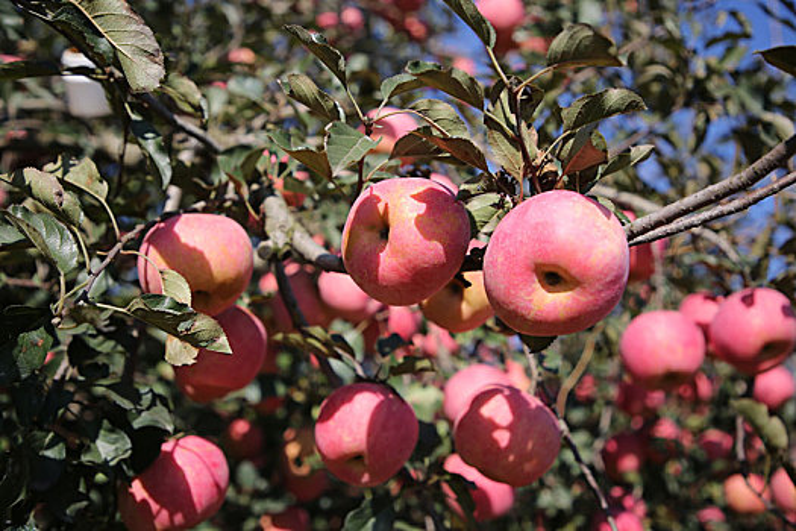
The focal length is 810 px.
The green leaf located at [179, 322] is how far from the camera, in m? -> 0.487 m
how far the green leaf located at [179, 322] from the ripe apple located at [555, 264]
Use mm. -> 226 mm
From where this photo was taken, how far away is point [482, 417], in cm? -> 65.9 cm
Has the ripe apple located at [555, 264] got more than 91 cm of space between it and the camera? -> no
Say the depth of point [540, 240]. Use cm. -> 44.7 cm
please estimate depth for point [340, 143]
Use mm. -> 463 mm
